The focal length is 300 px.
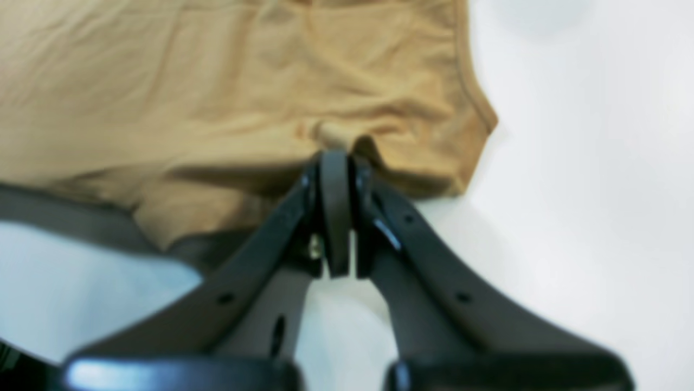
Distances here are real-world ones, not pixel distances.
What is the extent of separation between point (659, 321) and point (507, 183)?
4.47 inches

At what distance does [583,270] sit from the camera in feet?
0.595

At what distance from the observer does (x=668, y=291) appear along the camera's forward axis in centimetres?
17.3

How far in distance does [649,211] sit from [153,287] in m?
0.322

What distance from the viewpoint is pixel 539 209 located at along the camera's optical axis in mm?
194

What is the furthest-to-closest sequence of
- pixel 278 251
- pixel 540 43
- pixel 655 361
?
pixel 540 43 > pixel 655 361 > pixel 278 251

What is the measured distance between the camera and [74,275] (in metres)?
0.212

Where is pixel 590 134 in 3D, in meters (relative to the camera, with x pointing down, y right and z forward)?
(-0.041, 0.165, 0.201)

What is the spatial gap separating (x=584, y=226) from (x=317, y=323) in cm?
18.1

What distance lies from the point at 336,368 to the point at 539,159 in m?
0.191

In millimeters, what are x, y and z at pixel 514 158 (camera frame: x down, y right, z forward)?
(-26, 115, 203)

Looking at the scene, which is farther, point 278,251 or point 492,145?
point 492,145

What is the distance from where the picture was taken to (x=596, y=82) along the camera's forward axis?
20.9 cm

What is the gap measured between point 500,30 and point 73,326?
380 millimetres

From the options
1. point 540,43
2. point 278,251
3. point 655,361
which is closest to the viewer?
point 278,251

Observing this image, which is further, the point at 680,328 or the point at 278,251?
the point at 680,328

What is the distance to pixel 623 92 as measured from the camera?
20.5 cm

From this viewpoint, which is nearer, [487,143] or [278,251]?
[278,251]

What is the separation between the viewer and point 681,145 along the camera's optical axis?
7.53 inches

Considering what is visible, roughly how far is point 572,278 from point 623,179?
0.075 metres

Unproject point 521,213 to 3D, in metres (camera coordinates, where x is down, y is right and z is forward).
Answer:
(0.012, 0.114, 0.194)

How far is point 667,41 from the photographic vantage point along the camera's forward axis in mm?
209

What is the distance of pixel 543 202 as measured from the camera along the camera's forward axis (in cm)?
19.4
